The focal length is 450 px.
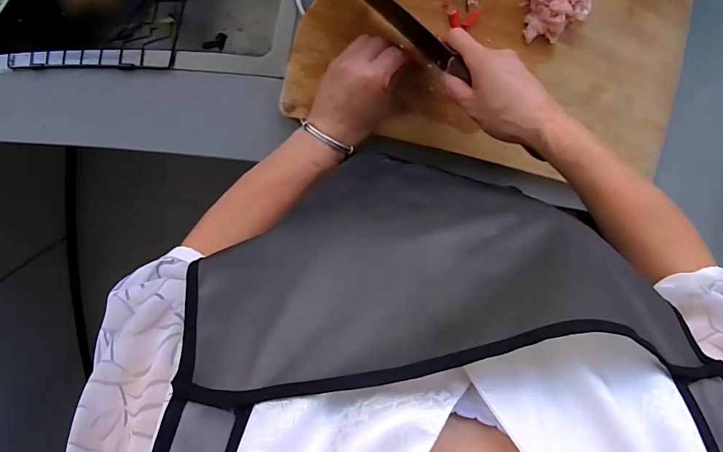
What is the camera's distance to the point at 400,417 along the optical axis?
0.509ft

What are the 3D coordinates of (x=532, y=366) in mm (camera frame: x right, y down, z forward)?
(73, 61, 177)

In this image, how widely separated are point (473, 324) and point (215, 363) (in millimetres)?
114

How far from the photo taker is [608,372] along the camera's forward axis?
17.1cm

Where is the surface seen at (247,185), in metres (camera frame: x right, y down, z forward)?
(-0.095, -0.033, 0.361)

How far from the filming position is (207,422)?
0.164 metres

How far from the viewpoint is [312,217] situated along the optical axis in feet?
0.814

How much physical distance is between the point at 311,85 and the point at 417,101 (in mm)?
109

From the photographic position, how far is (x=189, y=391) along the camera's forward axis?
168mm

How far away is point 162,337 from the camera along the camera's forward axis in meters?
0.231

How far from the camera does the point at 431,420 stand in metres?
0.154

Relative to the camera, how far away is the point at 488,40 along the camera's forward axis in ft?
1.392

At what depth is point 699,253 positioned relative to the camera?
270 millimetres

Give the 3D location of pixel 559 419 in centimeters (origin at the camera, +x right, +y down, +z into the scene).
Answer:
(8.0, 8.0, 15.9)

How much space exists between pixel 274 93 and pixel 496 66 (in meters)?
0.221
